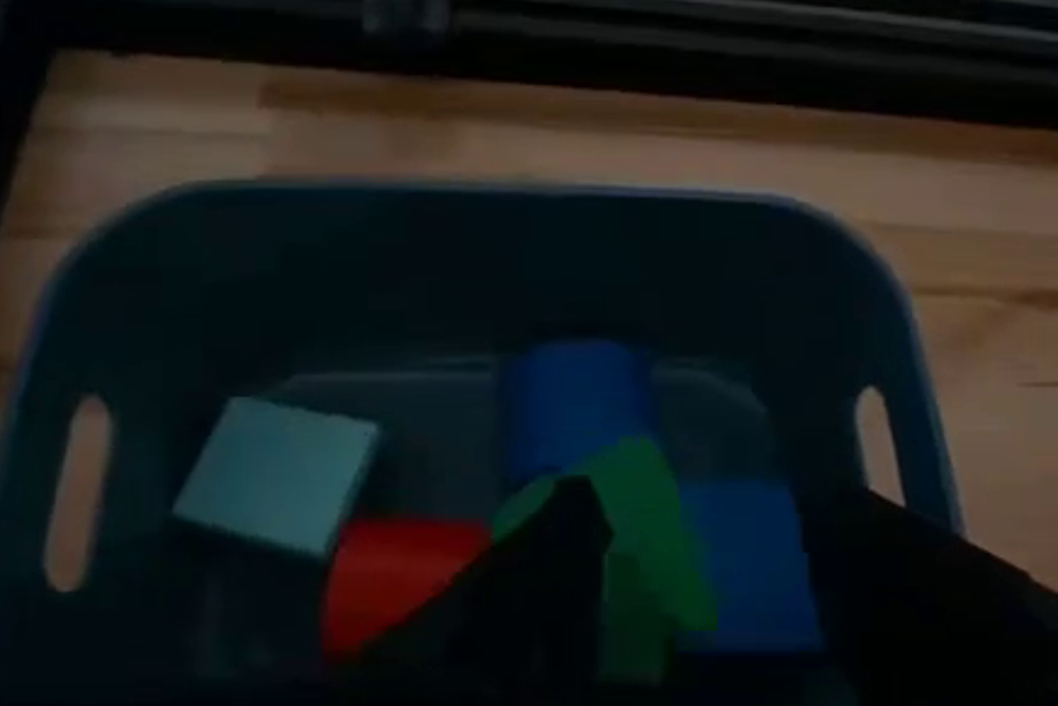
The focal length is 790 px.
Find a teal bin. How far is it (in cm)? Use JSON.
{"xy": [470, 208], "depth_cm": 15.2}
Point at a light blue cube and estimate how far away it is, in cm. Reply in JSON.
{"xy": [278, 478], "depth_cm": 16.2}
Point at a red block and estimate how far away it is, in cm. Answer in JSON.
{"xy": [390, 575], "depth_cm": 15.4}
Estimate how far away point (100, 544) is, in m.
0.138
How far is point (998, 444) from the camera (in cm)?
21.5
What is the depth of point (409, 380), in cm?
19.0
